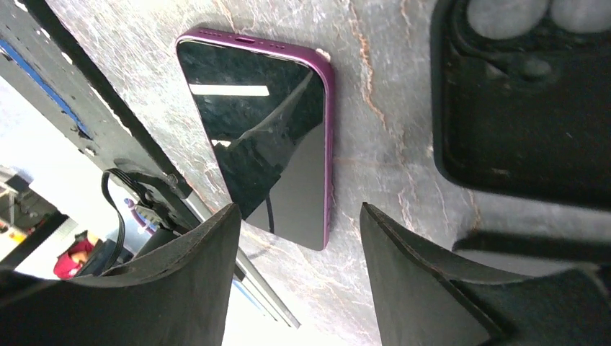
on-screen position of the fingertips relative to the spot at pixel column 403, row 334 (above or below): above
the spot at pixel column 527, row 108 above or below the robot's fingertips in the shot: above
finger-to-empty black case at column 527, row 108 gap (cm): 10
